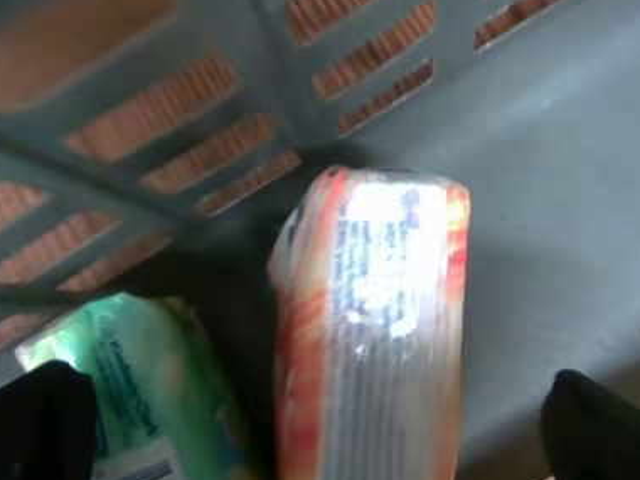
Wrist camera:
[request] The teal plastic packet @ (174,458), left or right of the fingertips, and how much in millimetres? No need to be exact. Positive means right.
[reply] -23
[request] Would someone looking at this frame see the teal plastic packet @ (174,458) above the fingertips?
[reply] no
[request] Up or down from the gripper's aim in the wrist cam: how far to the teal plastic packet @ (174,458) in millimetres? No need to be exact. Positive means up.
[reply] -10
